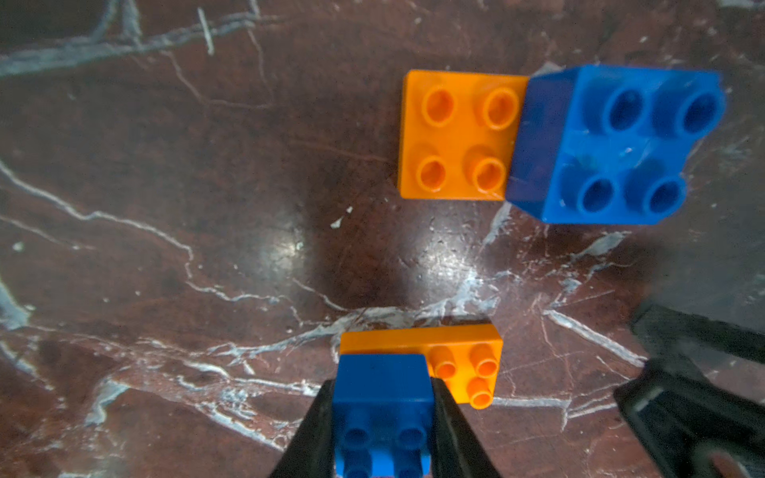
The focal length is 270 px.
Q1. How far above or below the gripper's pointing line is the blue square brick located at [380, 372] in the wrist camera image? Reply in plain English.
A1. Viewed through the wrist-mounted camera, the blue square brick located at [380, 372] is displaced vertically from the gripper's boresight by 0.009 m up.

